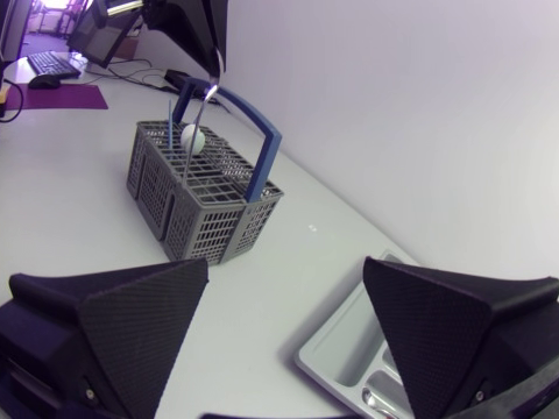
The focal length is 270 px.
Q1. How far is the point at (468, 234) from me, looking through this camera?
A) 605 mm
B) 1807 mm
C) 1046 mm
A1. A

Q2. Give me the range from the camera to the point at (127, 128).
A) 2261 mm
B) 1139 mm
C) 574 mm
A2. C

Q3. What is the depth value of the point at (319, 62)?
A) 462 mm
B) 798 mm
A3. B

